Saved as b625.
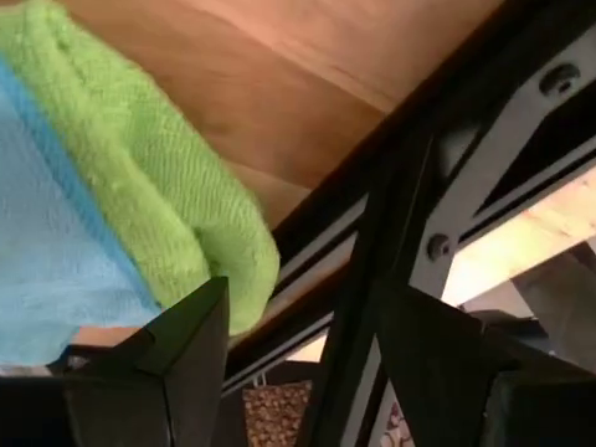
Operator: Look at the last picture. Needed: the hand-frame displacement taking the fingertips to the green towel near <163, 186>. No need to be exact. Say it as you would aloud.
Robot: four centimetres to the left, three centimetres up, one centimetre forward
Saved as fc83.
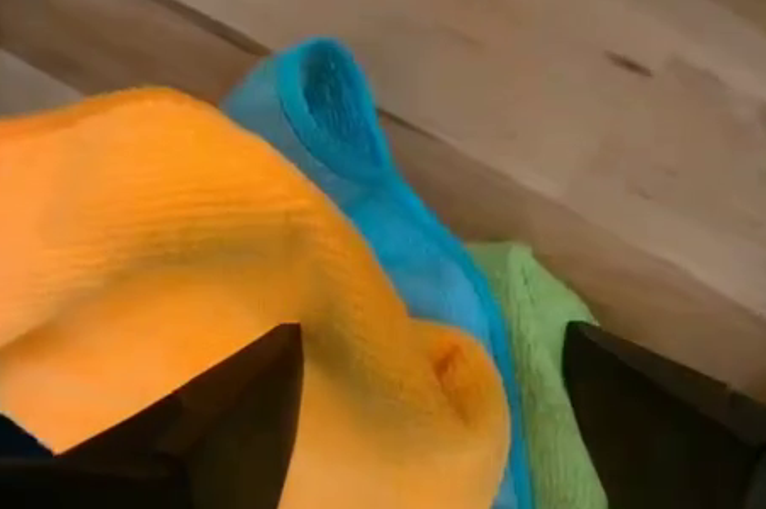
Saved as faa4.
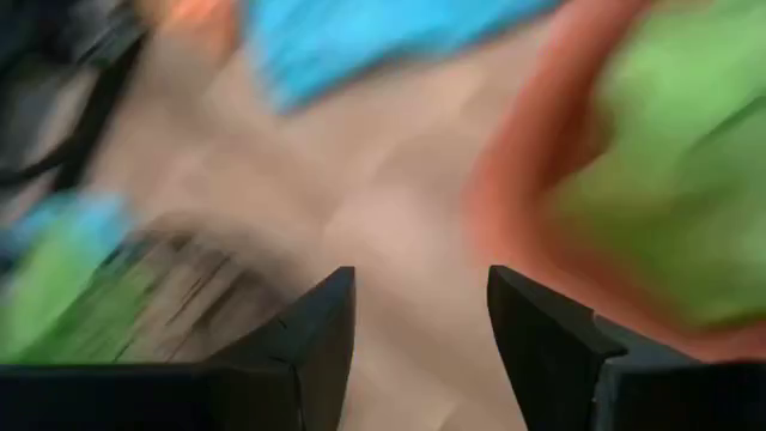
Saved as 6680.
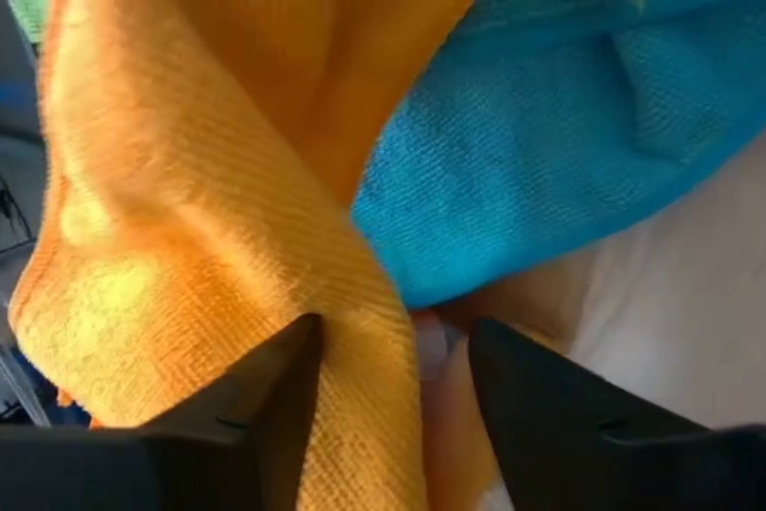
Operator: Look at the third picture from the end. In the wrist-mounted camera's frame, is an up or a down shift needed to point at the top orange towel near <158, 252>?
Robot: up
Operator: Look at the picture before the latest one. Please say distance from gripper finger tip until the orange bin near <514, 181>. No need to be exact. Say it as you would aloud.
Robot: twenty-three centimetres
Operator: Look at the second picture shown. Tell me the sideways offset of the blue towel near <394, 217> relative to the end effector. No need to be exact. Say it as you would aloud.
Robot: one centimetre to the left
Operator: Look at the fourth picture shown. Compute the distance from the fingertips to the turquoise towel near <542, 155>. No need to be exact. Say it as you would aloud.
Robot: seven centimetres
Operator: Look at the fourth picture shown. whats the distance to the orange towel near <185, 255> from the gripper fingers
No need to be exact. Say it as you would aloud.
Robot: six centimetres
